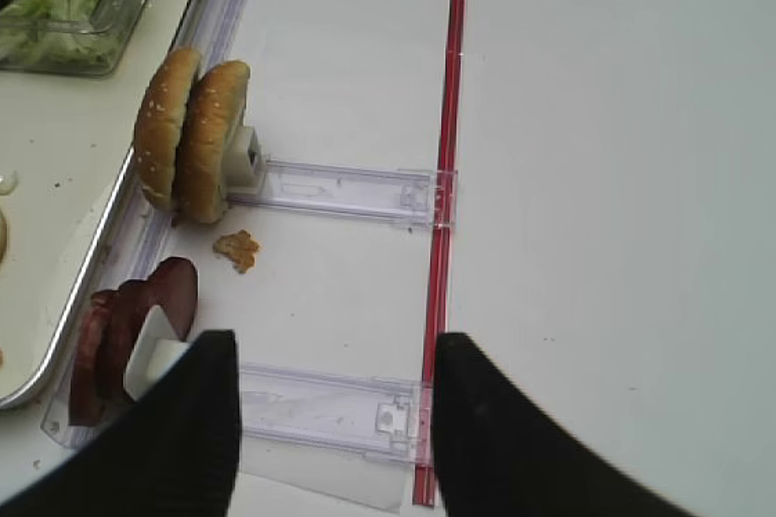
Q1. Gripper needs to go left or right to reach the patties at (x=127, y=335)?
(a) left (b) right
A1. (a)

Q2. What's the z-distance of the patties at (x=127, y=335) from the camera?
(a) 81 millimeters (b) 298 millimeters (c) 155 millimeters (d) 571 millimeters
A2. (b)

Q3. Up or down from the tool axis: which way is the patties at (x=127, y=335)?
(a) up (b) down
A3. (b)

